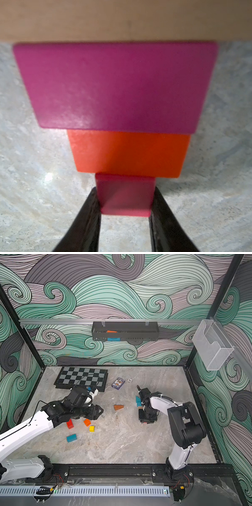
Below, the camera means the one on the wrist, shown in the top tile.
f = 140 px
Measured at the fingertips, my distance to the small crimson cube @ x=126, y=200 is 1.6 cm.
